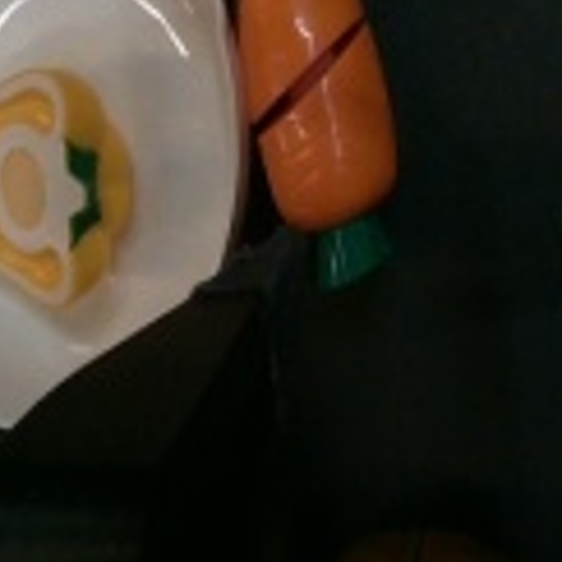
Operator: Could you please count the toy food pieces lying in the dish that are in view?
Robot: There is one toy food piece in view in the dish.
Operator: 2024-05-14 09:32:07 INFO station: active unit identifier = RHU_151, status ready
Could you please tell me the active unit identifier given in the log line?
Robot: The active unit identifier is RHU_151.
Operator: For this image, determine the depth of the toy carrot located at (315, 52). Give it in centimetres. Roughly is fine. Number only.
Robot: 17
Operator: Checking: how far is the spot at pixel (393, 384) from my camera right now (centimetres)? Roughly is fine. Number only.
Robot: 21
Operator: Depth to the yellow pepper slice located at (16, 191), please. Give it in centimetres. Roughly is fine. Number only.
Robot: 21
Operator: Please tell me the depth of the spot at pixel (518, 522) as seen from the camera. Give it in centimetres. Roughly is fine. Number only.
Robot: 21
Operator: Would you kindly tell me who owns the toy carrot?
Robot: I'm afraid the photo can't show who owns the toy carrot.
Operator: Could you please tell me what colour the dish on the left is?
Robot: White
